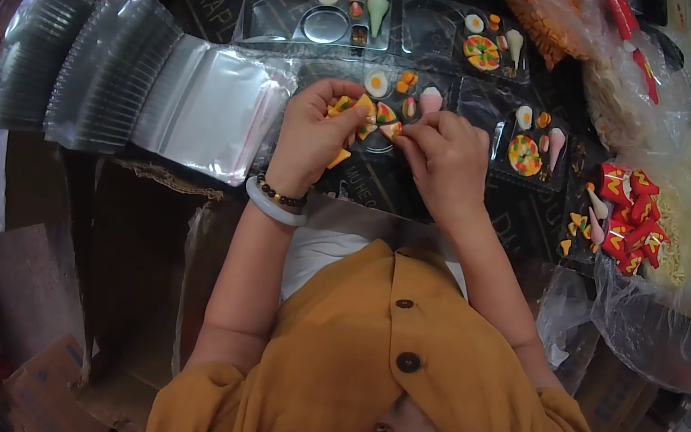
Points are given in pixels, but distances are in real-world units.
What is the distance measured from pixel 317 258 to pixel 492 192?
277 millimetres

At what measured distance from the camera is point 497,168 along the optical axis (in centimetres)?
34.3

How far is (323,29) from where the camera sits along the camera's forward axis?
0.309 meters

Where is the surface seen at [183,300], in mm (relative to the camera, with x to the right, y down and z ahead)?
(-214, 106, 317)

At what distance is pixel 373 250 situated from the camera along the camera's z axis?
0.408m

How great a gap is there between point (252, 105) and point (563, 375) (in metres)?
1.141

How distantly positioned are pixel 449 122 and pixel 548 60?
28.6 centimetres

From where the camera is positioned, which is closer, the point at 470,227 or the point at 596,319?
the point at 470,227

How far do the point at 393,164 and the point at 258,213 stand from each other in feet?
0.565

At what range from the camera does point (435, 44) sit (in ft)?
1.064

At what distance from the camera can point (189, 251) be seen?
0.980ft

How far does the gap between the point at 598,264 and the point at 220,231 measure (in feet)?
2.054

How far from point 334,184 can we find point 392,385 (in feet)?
0.758

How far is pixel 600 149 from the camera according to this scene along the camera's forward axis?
0.352 m

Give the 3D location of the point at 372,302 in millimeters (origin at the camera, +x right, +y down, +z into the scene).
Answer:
(30, 99, 314)

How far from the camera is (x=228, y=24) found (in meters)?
0.305

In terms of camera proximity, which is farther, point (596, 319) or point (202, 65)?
point (596, 319)

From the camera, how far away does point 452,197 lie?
0.251 m

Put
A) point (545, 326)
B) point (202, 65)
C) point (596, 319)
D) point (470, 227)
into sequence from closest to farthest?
point (470, 227)
point (202, 65)
point (596, 319)
point (545, 326)

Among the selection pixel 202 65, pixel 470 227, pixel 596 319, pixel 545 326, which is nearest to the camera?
pixel 470 227

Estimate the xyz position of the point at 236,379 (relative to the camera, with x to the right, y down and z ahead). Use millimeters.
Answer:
(-90, 130, 190)

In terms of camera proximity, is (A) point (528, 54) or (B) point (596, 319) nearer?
(A) point (528, 54)

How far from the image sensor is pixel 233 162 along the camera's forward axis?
1.034ft
